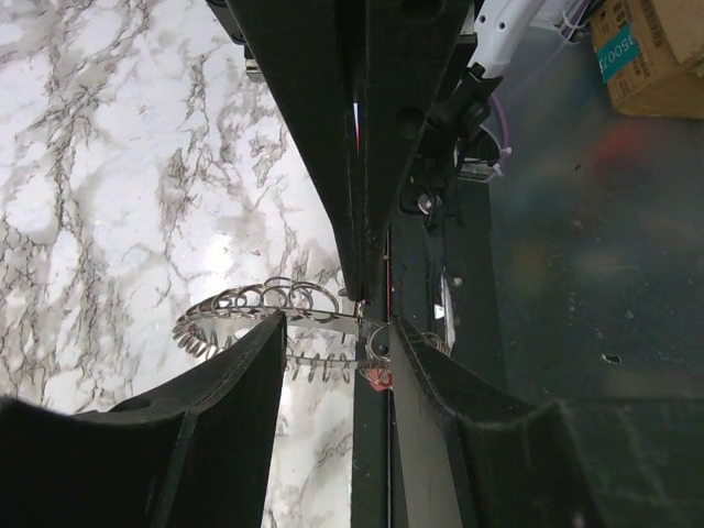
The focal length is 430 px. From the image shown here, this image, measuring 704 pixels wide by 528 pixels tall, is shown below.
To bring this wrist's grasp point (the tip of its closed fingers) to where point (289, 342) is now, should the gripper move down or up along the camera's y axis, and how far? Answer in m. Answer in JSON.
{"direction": "down", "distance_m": 0.054}

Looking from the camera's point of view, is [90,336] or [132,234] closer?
[90,336]

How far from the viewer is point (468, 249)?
503 millimetres

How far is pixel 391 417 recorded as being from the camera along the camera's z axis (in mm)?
418

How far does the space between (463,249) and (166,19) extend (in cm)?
47.5

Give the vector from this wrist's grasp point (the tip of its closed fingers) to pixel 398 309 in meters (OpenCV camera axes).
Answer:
(0.053, 0.025, 0.314)

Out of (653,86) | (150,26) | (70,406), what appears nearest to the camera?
(70,406)

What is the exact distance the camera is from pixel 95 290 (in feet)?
1.344

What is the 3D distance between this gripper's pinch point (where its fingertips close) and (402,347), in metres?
0.042

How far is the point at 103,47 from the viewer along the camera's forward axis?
1.680 feet

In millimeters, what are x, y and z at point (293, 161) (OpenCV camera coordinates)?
(-72, -127, 504)

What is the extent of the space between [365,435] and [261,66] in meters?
0.374

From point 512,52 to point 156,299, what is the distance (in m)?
0.406

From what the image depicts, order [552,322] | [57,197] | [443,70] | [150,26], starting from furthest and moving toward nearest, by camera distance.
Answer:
[150,26] > [552,322] > [57,197] > [443,70]

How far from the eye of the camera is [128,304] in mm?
411

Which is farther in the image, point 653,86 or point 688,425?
point 653,86

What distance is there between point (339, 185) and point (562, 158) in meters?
0.550

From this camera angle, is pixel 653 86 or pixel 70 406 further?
pixel 653 86

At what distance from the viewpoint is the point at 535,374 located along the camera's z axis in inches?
18.23

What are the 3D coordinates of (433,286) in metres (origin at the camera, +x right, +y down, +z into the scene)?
(0.088, 0.019, 0.480)

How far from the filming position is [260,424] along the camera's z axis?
100 millimetres

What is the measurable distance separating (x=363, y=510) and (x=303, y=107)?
37.8cm

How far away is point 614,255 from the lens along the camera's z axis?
54.1 centimetres

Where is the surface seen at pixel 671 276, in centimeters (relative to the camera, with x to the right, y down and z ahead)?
(40.6, 0.9, 54.7)

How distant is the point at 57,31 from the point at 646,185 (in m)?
0.784

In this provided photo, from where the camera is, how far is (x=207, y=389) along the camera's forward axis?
82mm

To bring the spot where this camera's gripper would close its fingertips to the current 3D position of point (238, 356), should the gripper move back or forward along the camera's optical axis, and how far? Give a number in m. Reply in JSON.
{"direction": "back", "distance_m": 0.047}
